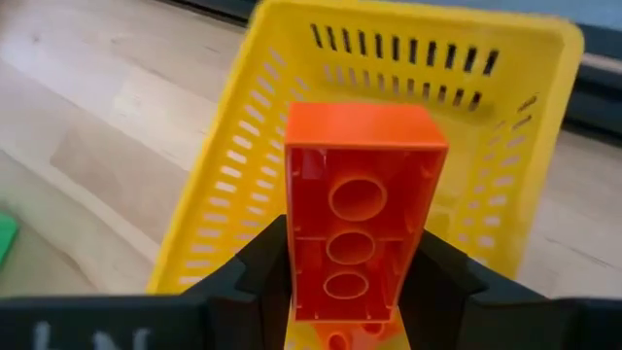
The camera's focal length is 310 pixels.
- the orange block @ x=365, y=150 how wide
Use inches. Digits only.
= 1.2
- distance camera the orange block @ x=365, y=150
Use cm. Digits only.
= 6.3
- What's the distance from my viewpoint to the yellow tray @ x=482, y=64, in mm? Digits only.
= 111
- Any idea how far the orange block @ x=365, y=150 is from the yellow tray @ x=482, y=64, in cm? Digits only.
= 7.8
